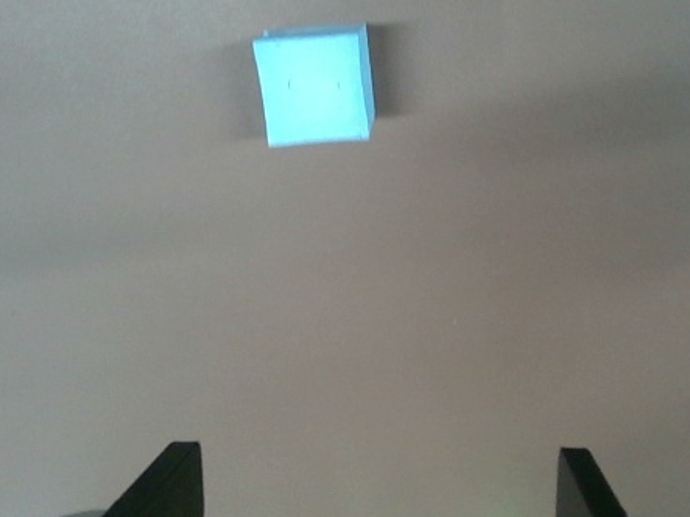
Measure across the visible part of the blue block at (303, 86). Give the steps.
Real span ≈ 6.1 cm
Edge pixels: (262, 90), (371, 81)
Apparent span = √((371 - 262)² + (90 - 81)²) = 109 px
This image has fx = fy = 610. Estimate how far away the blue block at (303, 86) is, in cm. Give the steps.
Depth = focal length × real span / apparent span = 610 × 6.1 / 109 = 34.1 cm
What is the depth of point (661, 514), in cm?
58.3
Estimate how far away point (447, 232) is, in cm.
44.3
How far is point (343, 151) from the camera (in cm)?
41.4
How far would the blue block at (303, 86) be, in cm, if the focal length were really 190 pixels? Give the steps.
Depth = focal length × real span / apparent span = 190 × 6.1 / 109 = 10.6 cm
